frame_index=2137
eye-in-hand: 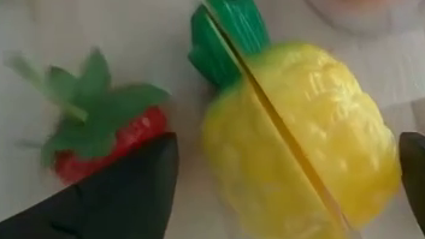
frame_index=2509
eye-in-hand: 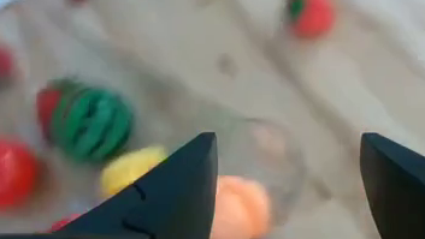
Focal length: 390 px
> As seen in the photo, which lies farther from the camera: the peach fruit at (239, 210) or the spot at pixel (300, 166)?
spot at pixel (300, 166)
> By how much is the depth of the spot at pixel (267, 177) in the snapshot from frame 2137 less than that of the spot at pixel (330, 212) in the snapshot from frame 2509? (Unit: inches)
8.4
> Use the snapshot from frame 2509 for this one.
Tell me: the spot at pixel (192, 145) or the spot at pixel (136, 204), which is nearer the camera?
spot at pixel (136, 204)
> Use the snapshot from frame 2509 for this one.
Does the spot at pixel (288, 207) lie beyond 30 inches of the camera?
Nope
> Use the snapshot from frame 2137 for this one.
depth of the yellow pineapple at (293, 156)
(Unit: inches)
3.7
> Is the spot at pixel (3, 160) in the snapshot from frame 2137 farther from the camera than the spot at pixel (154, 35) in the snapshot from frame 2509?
Nope
